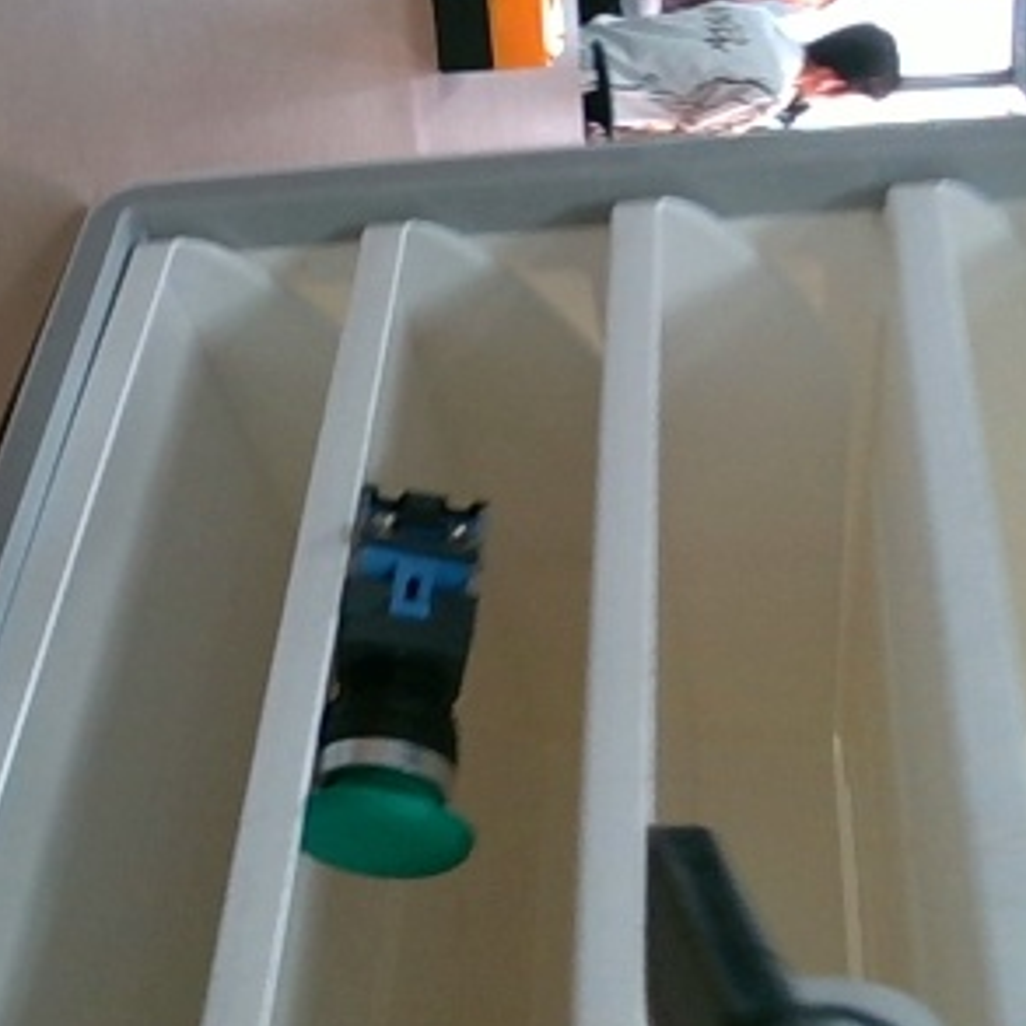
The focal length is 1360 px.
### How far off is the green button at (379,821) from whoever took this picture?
In this image, the depth of the green button at (379,821) is roughly 26.4 cm.

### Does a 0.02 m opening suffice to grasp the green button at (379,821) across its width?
no

